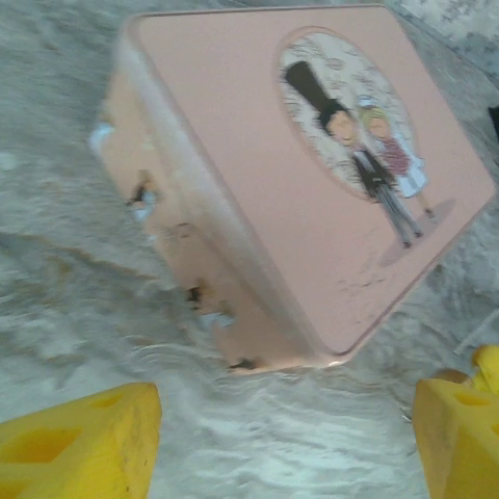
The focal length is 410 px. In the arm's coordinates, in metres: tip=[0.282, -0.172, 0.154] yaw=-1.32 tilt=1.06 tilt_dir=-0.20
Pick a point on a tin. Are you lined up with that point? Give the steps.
Tin: at (307, 177)
Going straight down, the gripper lands at: (103, 421)
Offset right in the image ≈ 0.050 m
Offset up in the image ≈ 0.108 m
Image right, in the arm's axes = (cos(yaw), sin(yaw)) = (cos(-1.32), sin(-1.32)) = (0.248, -0.969)
Image up, in the arm's axes = (-sin(yaw), cos(yaw)) = (0.969, 0.248)
Move = offset right * image right + offset up * image up = 0.050 * (0.248, -0.969) + 0.108 * (0.969, 0.248) = (0.117, -0.022) m
New position = tip + move = (0.282, -0.172) + (0.117, -0.022) = (0.399, -0.194) m
Length of the move = sqrt(0.117^2 + (-0.022)^2) = 0.119 m
Lined up (within 0.02 m)? 0.119 >= 0.02, so no
